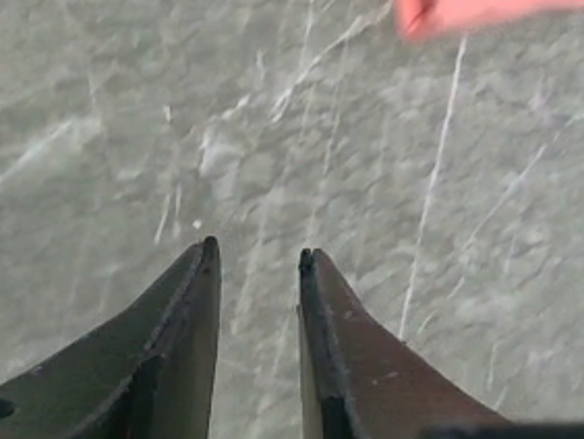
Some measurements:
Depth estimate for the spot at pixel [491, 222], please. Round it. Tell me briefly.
50 centimetres from the camera.
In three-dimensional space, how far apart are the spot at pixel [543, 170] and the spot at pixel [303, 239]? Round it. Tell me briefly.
Around 18 centimetres.
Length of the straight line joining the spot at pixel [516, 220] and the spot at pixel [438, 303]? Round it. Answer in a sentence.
It comes to 8 centimetres.
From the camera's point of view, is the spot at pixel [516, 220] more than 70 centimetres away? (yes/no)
No
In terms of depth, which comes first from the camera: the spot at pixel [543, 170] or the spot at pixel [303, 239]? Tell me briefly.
the spot at pixel [303, 239]
